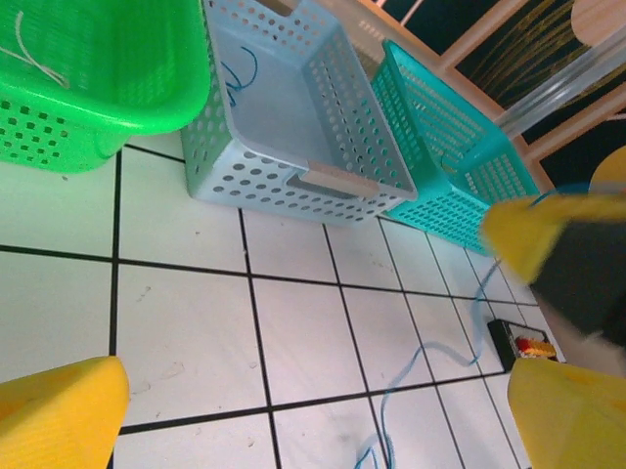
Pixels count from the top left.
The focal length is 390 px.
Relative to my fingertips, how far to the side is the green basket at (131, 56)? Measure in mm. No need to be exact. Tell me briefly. Probably 141 millimeters to the left.
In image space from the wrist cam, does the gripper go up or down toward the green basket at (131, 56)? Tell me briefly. Up, in the camera frame.
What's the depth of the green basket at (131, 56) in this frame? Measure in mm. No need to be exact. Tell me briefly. 296 millimeters, roughly.
